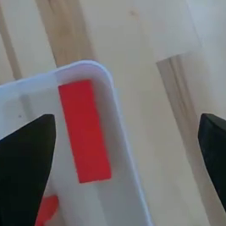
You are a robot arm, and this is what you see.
Taking its longest dimension, the red bar block located at <85, 131> measures about 9.3 centimeters.
The true width of the red bar block located at <85, 131> is 3.0 centimeters.
